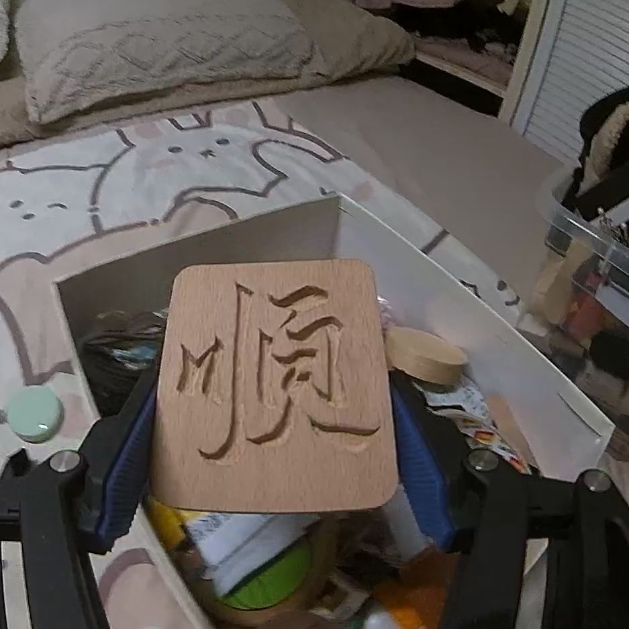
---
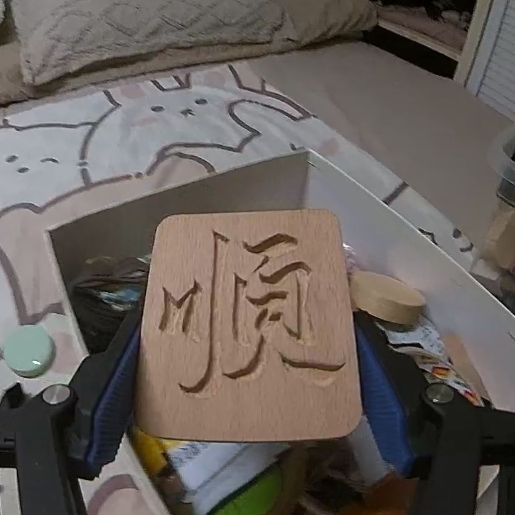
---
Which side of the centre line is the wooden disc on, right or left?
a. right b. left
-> a
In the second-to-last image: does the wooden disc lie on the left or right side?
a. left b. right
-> b
